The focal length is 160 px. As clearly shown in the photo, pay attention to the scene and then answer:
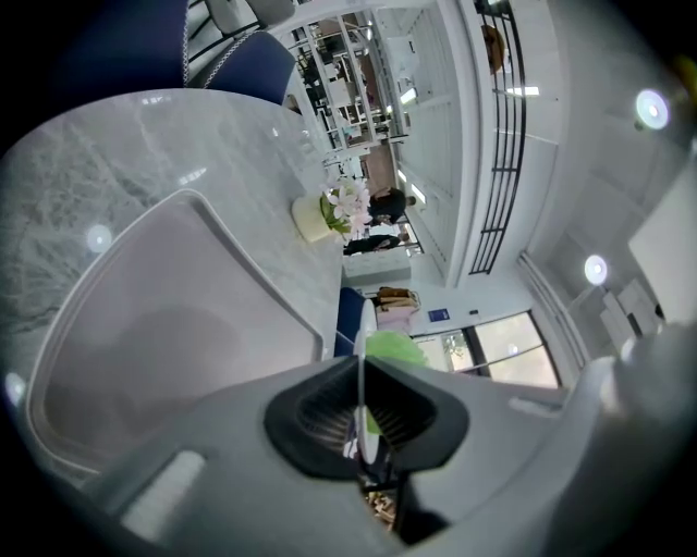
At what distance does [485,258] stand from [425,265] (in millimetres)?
1613

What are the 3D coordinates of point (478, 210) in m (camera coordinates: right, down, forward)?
(2.161, -1.163, 2.384)

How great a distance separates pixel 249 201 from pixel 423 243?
17.237ft

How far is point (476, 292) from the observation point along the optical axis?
363.5cm

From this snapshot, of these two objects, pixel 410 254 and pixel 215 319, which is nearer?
pixel 215 319

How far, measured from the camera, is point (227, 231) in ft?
0.565

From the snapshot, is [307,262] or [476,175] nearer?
[307,262]

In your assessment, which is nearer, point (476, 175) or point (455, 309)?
point (476, 175)

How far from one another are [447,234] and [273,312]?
155.50 inches

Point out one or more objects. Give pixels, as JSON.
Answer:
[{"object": "tray", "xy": [163, 326]}, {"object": "dish", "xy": [361, 366]}, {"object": "vegetable", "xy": [395, 349]}]

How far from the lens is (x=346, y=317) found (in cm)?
95.6

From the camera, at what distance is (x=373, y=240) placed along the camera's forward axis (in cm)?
327.6

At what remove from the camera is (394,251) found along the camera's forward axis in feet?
14.801

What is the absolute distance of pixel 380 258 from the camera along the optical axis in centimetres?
451.9

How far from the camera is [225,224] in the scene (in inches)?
7.80

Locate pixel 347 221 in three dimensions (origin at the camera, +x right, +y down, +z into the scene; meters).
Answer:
(-0.019, -0.132, 0.380)

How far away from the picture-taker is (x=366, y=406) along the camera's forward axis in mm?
95

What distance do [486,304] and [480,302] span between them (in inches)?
5.72
